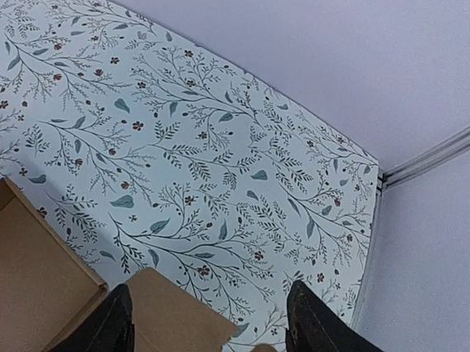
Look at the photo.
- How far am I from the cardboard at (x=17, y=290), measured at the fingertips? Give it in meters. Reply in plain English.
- Distance from the fingertips to the cardboard at (x=17, y=290): 0.337 m.
